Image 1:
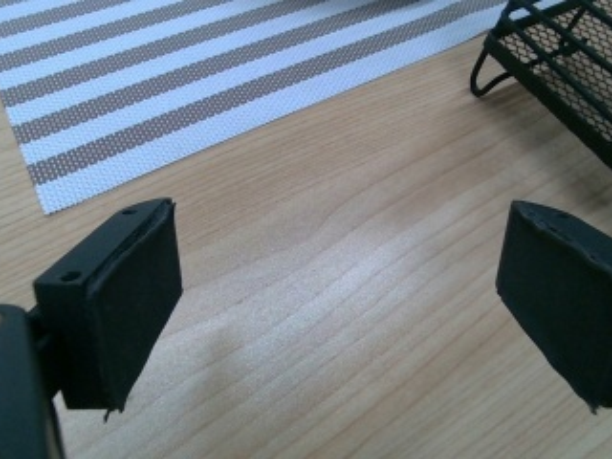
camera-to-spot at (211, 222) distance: 15.6cm
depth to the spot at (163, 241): 9.2cm
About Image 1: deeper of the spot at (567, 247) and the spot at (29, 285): the spot at (29, 285)
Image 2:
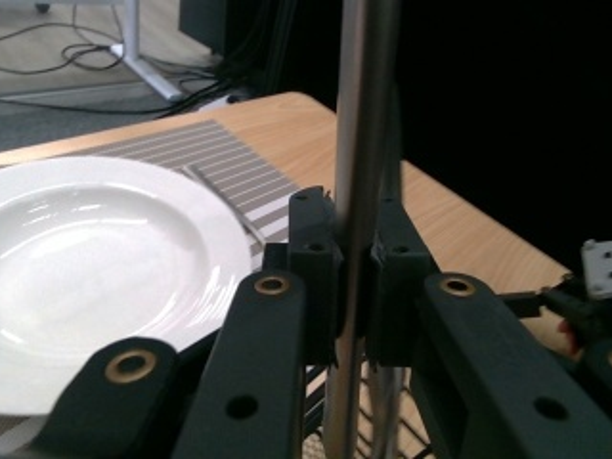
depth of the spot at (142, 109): 163.0cm
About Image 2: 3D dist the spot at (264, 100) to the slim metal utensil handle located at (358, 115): 51.9cm
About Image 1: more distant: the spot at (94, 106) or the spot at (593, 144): the spot at (94, 106)
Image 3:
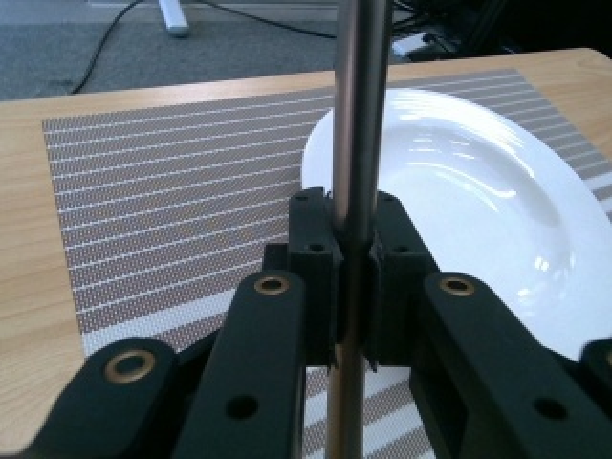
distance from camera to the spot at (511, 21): 135.0cm
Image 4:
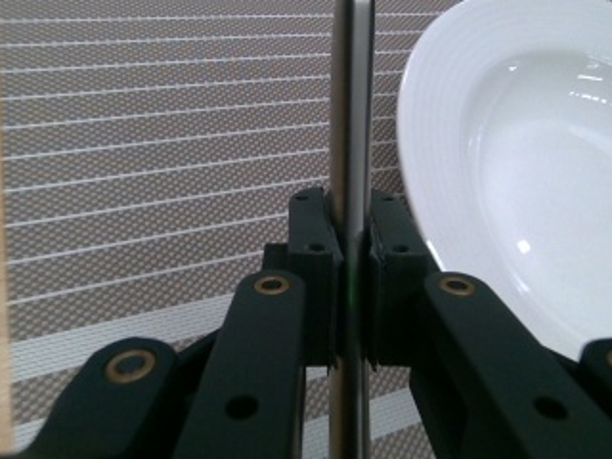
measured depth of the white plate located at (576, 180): 18.6cm
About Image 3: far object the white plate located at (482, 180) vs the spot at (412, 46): the spot at (412, 46)
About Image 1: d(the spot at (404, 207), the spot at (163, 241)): 10.1cm
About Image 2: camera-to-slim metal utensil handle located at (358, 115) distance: 7.5cm
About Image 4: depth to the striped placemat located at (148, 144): 15.7cm
